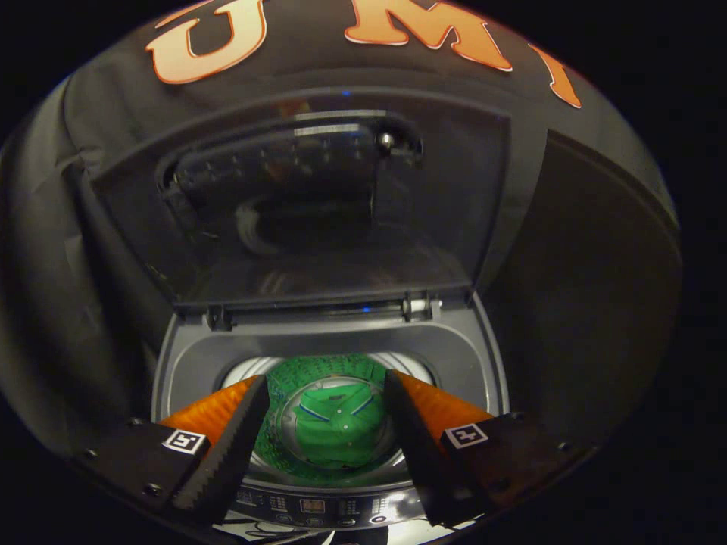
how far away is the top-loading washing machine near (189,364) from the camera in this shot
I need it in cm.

20.9

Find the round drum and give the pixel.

(245,370)

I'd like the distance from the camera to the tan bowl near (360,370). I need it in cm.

No tan bowl visible.

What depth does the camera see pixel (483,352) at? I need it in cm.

22.2

